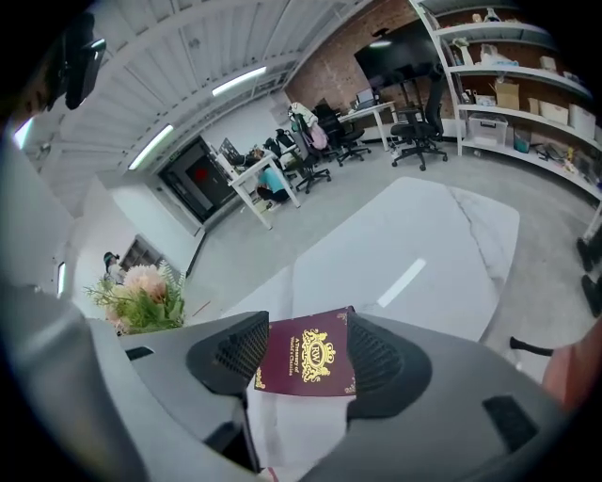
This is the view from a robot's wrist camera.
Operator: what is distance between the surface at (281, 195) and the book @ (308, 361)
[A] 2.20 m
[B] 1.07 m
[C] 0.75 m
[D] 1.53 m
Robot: [A] 2.20 m
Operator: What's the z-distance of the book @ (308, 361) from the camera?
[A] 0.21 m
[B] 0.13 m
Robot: [A] 0.21 m
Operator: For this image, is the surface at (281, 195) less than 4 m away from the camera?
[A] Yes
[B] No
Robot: [A] Yes
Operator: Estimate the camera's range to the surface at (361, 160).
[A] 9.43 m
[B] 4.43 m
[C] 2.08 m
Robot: [C] 2.08 m
